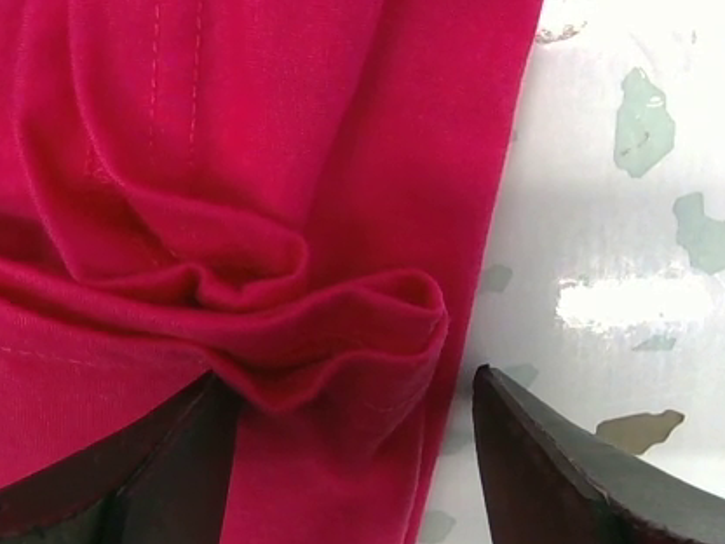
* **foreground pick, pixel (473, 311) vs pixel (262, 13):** Pixel (262, 13)
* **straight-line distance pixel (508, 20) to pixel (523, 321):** 6.0 cm
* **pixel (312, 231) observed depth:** 13.3 cm
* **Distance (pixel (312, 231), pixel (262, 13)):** 4.0 cm
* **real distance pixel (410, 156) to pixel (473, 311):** 3.7 cm
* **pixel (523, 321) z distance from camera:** 14.5 cm
